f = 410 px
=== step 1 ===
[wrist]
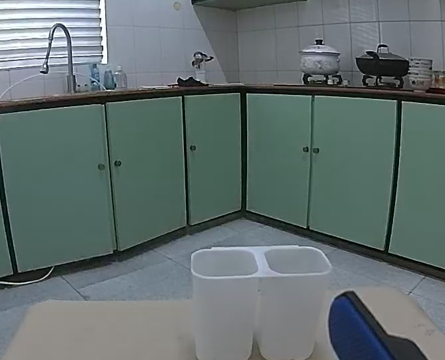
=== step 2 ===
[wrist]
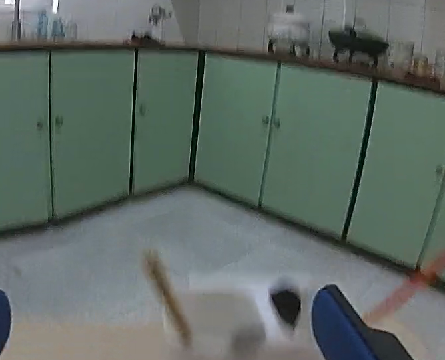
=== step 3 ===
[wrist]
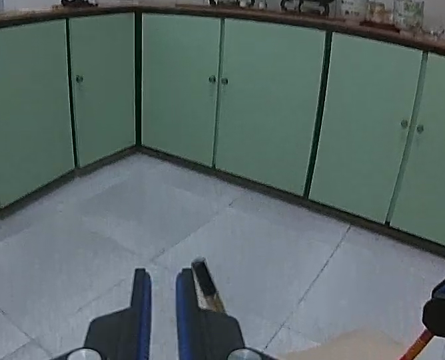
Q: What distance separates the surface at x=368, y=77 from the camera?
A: ~141 centimetres
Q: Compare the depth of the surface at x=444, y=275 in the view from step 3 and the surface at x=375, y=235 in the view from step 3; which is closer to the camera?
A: The surface at x=444, y=275 in the view from step 3
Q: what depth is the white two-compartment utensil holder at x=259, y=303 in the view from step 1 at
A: ~43 centimetres
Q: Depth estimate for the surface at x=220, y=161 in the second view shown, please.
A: ~216 centimetres
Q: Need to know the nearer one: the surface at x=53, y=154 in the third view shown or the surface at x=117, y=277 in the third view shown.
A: The surface at x=117, y=277 in the third view shown
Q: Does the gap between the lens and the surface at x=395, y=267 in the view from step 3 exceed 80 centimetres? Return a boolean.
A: True
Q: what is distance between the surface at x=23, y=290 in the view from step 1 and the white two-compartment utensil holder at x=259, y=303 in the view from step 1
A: ~144 centimetres
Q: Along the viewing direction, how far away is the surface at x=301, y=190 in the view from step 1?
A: ~214 centimetres
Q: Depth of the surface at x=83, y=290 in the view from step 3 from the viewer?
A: ~117 centimetres
